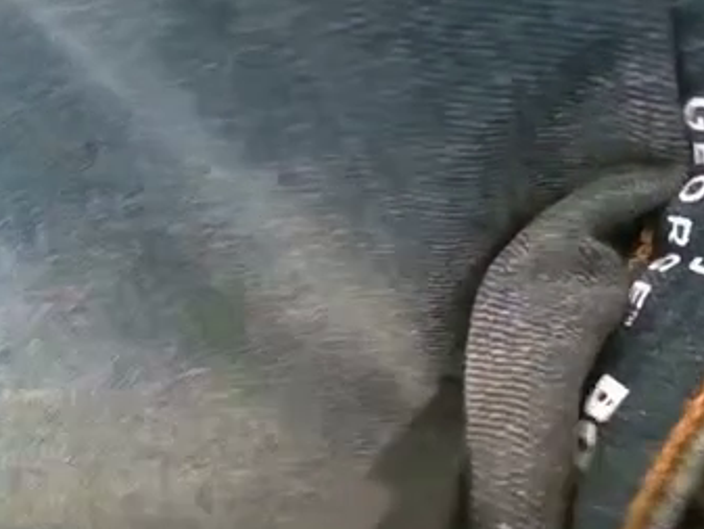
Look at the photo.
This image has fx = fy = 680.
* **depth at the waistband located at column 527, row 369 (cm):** 9
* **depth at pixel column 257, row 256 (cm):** 13
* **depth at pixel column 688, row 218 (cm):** 9
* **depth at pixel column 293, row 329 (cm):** 13
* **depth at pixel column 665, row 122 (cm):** 10
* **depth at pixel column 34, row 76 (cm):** 16
